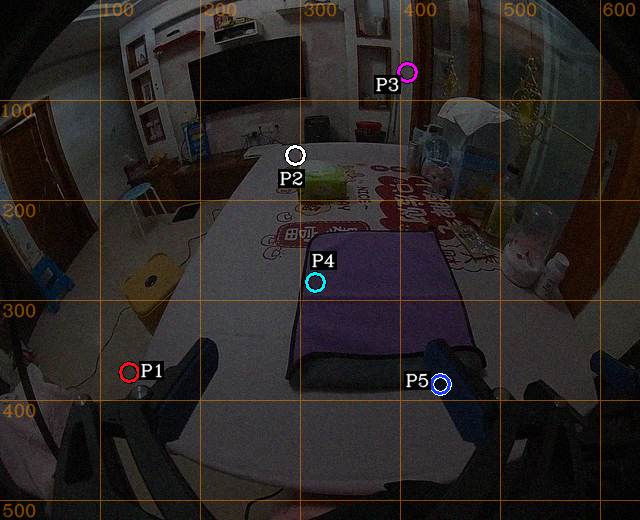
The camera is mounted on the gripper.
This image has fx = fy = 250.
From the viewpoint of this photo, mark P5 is 3.6in away.
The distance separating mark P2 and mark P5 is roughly 39.4in.
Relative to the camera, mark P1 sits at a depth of 41.0in.
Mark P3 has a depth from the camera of 56.0in.
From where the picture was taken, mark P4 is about 17.7in away.
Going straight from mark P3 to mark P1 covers 114.4in.
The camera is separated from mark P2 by 36.7in.
